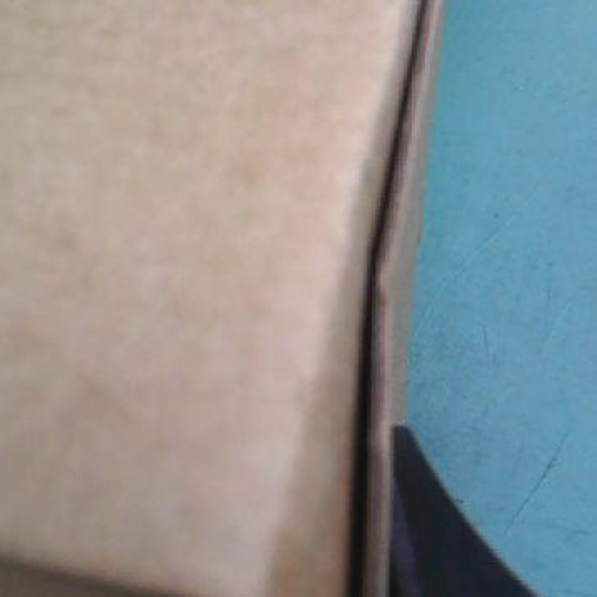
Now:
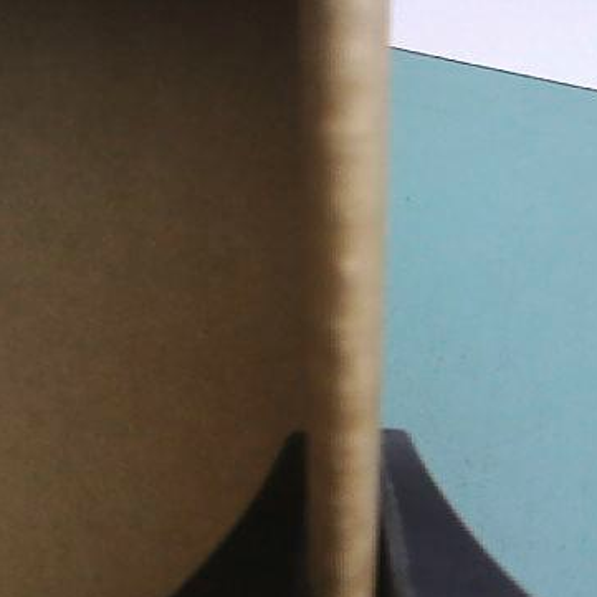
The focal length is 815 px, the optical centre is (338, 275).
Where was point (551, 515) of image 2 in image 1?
out of view
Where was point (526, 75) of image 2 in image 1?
out of view
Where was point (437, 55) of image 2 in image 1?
out of view
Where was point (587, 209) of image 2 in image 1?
out of view
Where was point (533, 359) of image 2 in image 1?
out of view
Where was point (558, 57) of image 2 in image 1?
out of view
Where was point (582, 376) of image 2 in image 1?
out of view
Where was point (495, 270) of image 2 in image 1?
out of view
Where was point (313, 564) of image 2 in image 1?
on the gripper
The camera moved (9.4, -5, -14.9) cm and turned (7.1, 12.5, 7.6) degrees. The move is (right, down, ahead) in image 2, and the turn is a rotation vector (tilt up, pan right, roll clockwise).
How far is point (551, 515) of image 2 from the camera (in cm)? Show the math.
In image 1: out of view, so can't triangulate
Depth ≈ 48.5 cm
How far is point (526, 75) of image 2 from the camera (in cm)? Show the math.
In image 1: out of view, so can't triangulate
Depth ≈ 65.7 cm
